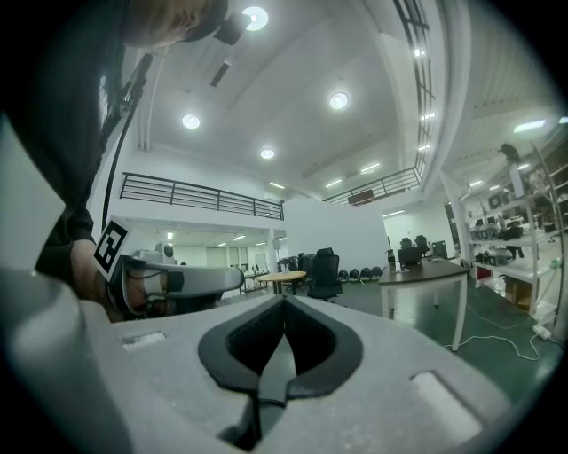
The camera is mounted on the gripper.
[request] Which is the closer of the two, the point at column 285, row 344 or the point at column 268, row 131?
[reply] The point at column 285, row 344
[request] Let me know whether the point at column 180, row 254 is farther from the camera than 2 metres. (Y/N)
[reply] Y
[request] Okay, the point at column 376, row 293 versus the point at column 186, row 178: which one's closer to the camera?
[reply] The point at column 376, row 293
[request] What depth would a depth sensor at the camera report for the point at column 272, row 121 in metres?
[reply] About 3.9 metres
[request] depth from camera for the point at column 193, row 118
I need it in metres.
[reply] About 3.1 metres
